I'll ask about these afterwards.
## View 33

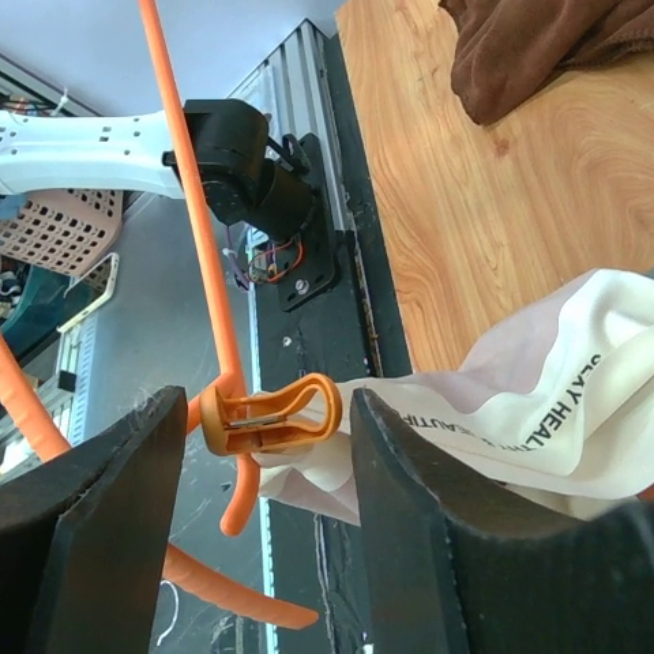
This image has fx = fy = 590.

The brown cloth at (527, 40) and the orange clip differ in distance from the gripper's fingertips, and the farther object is the brown cloth.
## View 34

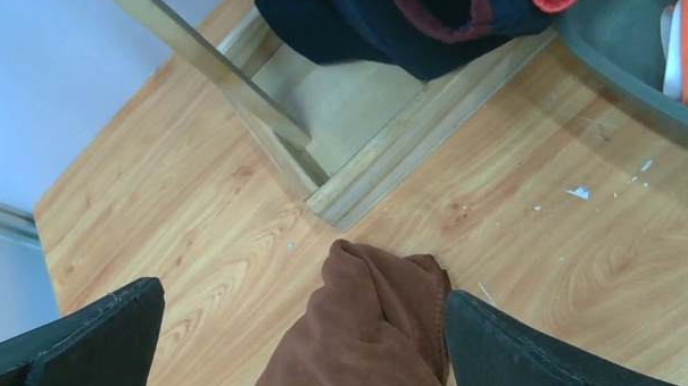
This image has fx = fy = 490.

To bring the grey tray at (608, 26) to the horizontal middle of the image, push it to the left.
